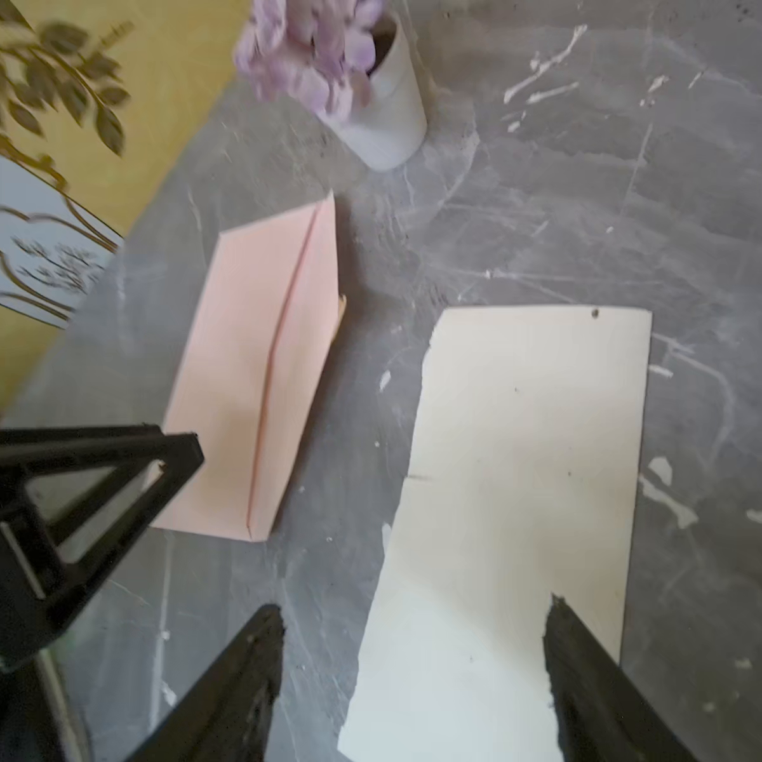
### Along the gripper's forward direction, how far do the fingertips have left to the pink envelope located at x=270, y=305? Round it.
approximately 23 centimetres

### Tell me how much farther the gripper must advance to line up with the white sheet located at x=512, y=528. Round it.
approximately 7 centimetres

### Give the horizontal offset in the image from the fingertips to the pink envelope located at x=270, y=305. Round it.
10 centimetres to the left

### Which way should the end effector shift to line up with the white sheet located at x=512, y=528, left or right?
right

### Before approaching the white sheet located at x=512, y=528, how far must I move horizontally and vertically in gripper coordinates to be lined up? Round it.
4 centimetres to the right / 4 centimetres down

